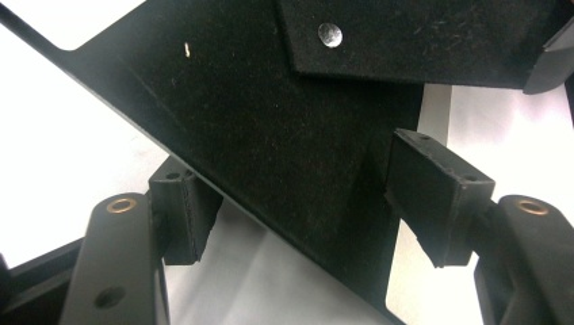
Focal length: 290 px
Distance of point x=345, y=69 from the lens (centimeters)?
9.5 cm.
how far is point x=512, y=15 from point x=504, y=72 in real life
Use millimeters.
21 mm.
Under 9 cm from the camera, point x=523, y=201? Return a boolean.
True
